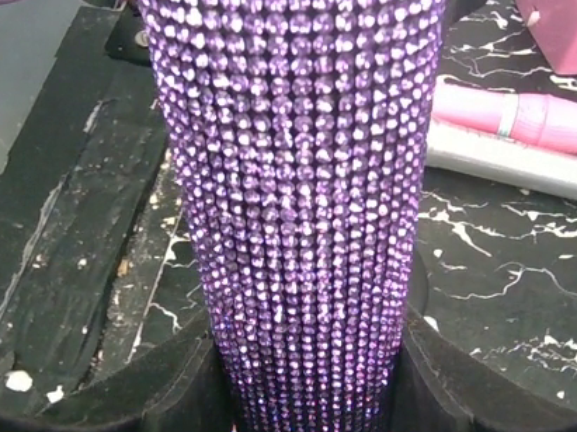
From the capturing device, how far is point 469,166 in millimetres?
411

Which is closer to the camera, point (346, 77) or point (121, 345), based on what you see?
point (346, 77)

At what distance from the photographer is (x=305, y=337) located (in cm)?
8.5

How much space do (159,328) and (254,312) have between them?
317mm

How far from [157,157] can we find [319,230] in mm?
401

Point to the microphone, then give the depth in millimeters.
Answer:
(291,160), 66 millimeters

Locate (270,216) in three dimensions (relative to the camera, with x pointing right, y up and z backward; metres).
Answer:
(-0.002, 0.000, -0.071)

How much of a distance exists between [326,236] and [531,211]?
387 millimetres

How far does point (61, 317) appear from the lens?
0.395 metres

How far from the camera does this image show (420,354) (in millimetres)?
98

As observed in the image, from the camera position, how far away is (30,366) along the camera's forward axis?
1.245 ft

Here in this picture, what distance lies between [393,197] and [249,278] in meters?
0.024

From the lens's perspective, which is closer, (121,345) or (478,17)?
(121,345)

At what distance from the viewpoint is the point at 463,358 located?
0.313 feet

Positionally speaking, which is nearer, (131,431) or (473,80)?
(131,431)

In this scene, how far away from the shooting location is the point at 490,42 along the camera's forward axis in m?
0.494

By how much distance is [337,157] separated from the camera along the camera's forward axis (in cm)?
6.6

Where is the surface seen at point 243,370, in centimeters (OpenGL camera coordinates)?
(-0.8, -2.7, -9.6)
